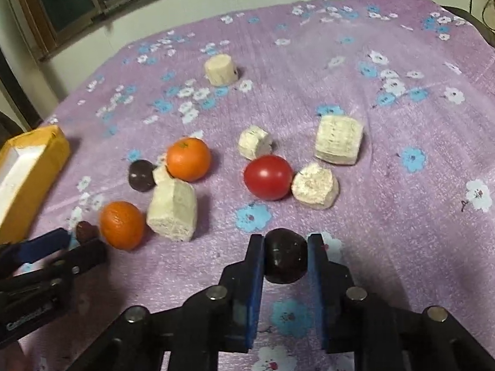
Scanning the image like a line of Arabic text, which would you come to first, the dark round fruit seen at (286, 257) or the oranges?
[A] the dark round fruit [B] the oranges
[A] the dark round fruit
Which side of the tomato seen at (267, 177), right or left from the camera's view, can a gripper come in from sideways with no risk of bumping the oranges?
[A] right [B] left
[A] right
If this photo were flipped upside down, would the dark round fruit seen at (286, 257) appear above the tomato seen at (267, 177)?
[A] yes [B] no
[A] yes
